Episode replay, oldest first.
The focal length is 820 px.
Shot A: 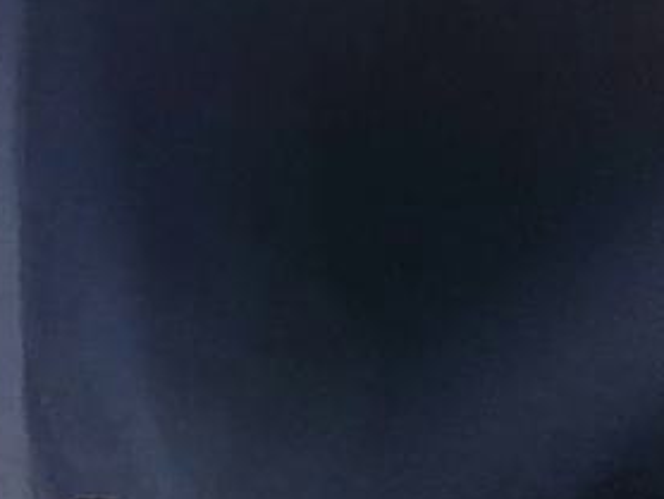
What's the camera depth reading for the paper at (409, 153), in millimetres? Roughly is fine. 117 millimetres
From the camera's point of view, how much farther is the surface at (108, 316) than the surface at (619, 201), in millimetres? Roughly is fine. 38 millimetres
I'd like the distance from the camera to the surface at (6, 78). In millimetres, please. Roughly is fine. 139 millimetres
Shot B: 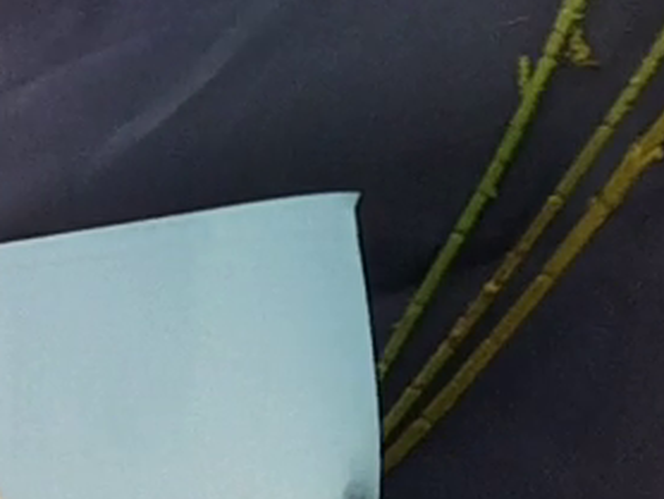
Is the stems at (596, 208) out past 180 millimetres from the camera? Yes
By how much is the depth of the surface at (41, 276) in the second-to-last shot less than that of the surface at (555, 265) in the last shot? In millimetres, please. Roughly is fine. 111 millimetres
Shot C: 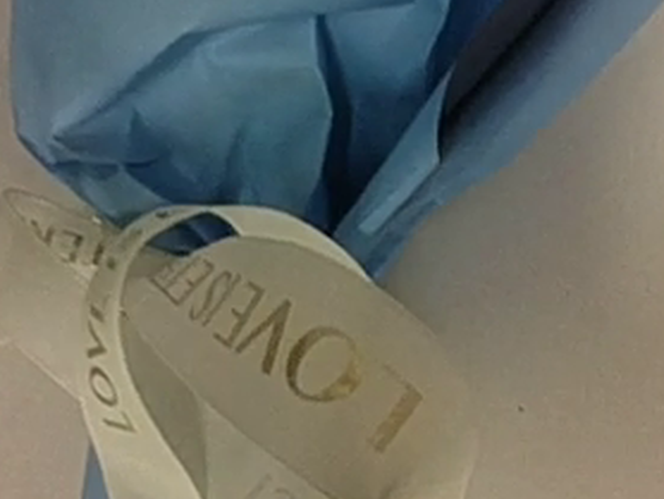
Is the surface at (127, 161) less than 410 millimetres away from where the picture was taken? Yes
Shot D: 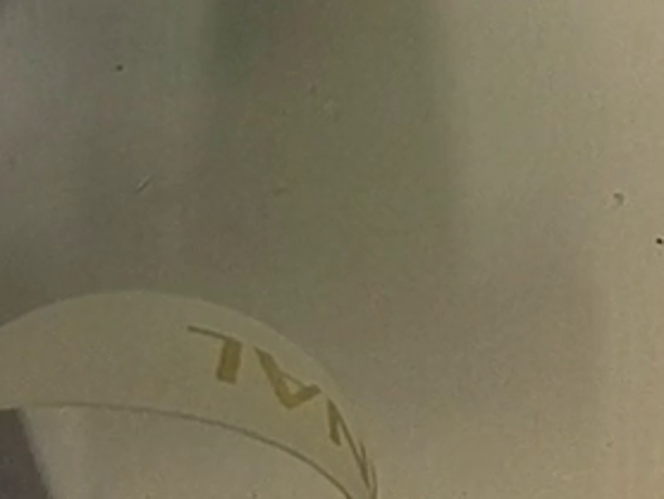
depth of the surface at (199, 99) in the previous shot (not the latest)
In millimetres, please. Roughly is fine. 214 millimetres
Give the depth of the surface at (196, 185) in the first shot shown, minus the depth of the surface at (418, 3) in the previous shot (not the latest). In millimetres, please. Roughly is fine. -58 millimetres
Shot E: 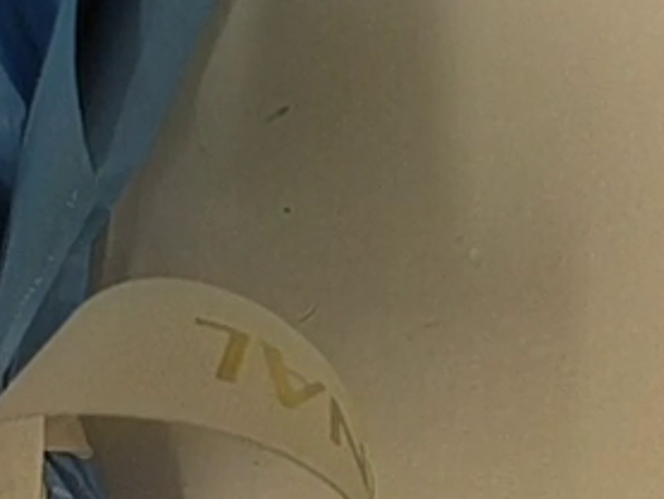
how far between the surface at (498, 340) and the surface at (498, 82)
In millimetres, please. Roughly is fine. 64 millimetres
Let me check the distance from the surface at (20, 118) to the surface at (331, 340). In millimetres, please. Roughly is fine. 90 millimetres
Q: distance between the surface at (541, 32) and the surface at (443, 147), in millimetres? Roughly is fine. 40 millimetres
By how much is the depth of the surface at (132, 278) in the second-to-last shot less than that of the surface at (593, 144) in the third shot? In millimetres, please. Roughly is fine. 86 millimetres
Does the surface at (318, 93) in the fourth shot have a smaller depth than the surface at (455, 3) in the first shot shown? No
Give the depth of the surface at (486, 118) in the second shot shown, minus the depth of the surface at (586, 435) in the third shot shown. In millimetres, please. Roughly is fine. 36 millimetres
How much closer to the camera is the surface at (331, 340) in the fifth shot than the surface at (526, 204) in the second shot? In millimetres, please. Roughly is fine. 68 millimetres
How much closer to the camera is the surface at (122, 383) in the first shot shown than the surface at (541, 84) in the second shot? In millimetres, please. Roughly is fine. 120 millimetres
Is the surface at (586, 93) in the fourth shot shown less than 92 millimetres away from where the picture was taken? No
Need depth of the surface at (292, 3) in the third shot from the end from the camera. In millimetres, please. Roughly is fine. 181 millimetres
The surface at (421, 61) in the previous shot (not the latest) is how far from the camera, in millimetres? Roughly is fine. 169 millimetres
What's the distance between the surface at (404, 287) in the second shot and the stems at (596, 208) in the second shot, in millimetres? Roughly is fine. 68 millimetres
